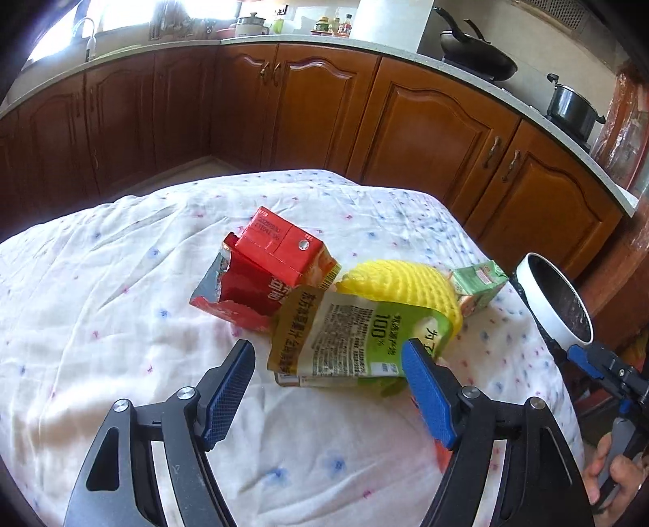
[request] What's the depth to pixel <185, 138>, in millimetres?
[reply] The range from the camera to pixel <185, 138> is 1025 millimetres.
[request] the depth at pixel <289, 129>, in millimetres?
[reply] Along the camera's viewing axis, pixel <289, 129> is 873 millimetres out.
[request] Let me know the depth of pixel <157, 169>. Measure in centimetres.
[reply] The range from the camera to pixel <157, 169> is 100.1 centimetres.
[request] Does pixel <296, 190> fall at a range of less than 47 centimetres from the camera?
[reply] Yes
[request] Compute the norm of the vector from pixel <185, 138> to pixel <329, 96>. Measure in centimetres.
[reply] As the crow flies, pixel <185, 138> to pixel <329, 96> is 80.2 centimetres.
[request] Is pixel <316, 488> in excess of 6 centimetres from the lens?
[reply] Yes
